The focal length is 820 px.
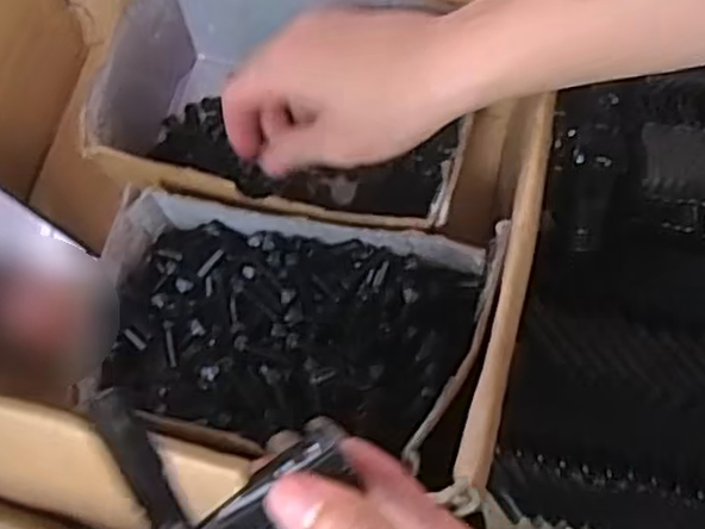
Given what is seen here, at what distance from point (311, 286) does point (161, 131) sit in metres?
0.190

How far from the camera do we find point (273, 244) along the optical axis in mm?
441

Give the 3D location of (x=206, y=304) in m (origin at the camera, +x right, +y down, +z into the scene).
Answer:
(-0.077, 0.021, 0.431)

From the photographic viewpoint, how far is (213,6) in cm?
53.4

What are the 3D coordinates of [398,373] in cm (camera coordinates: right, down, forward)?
(2.3, 5.5, 41.3)

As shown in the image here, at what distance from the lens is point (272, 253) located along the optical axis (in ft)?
1.440

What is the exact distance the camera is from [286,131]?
453mm

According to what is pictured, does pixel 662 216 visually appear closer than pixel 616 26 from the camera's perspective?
No

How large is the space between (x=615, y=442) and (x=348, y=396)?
0.530 feet

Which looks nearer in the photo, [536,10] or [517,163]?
[536,10]

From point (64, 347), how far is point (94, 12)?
0.248m

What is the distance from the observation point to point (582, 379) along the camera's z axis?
481 mm

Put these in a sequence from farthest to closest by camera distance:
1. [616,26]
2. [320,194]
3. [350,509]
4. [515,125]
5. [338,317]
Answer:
1. [320,194]
2. [515,125]
3. [338,317]
4. [616,26]
5. [350,509]

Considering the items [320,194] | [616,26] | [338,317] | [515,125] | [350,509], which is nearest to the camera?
[350,509]

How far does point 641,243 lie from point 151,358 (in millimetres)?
304

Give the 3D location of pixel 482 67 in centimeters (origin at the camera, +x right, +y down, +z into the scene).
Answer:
(6.0, -9.1, 38.0)

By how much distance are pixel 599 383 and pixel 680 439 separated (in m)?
0.051

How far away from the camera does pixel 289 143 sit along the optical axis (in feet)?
1.486

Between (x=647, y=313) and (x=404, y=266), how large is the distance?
6.23 inches

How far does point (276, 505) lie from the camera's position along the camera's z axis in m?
0.249

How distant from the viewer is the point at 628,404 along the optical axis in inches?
18.64

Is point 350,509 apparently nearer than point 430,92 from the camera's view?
Yes

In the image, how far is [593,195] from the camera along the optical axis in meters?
0.488
